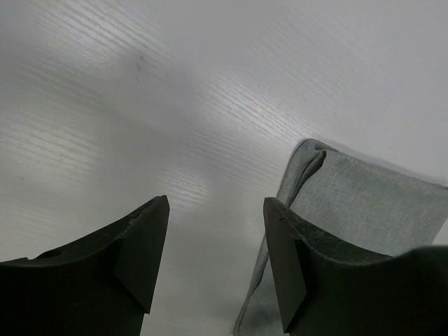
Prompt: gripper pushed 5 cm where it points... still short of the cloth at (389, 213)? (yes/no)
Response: yes

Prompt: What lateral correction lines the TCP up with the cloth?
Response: 21 cm to the right

